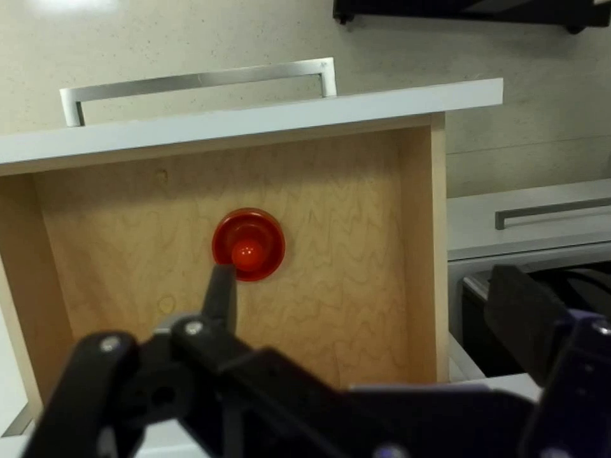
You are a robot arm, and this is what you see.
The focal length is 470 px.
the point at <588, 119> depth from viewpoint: 127.7 cm
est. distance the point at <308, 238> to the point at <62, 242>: 25.9 cm
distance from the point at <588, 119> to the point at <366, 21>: 63.5 cm
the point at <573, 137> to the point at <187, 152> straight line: 122.7 cm
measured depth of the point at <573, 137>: 128.7 cm
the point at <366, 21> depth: 117.3 cm
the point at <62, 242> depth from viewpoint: 47.1 cm
